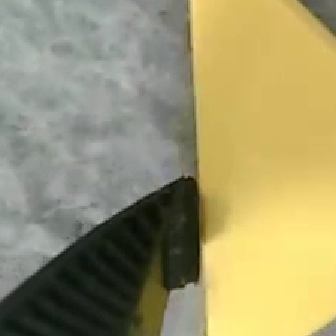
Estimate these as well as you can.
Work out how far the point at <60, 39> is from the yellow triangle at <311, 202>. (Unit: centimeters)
roughly 5.0 centimetres
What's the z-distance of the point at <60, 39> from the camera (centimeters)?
That's 11.3 centimetres.
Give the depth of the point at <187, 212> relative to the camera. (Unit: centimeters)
Roughly 11.5 centimetres from the viewpoint.
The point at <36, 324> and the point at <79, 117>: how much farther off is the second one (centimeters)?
2.8 centimetres.
